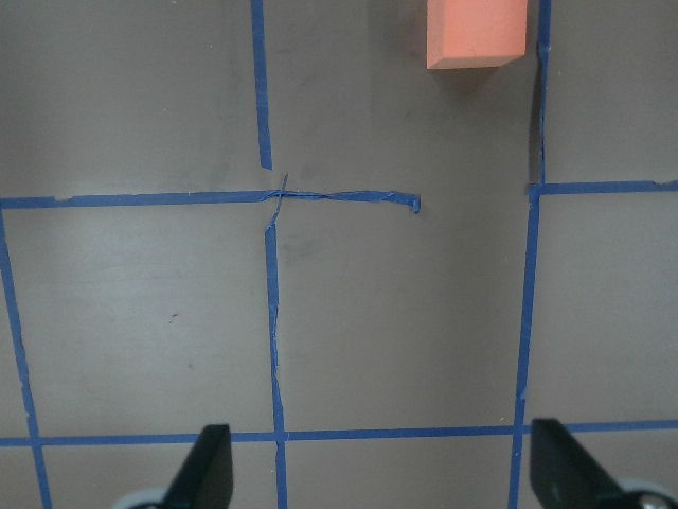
- Does the gap between the lens and the spot at (22, 67) exceed 20 centimetres? Reply YES or NO.
= YES
- I'm trying to figure out if the spot at (487, 90) or the spot at (216, 450) is closer to the camera. Which?
= spot at (216, 450)
- What's the depth of the spot at (289, 312) in this frame? (Unit: cm)
= 46.2
- distance camera the spot at (253, 376)
(Unit: cm)
= 47.7
- Find the real distance, not the image one, between the spot at (487, 90) and the spot at (216, 450). (Unit: cm)
= 38.2
- distance camera the spot at (304, 281)
(Unit: cm)
= 45.6
- Tell me how far into the scene the spot at (183, 325) sits, measured from the camera. (Unit: cm)
= 46.5
- Give me the direct distance from the spot at (22, 67) to the spot at (304, 281). (Unit: cm)
= 30.0
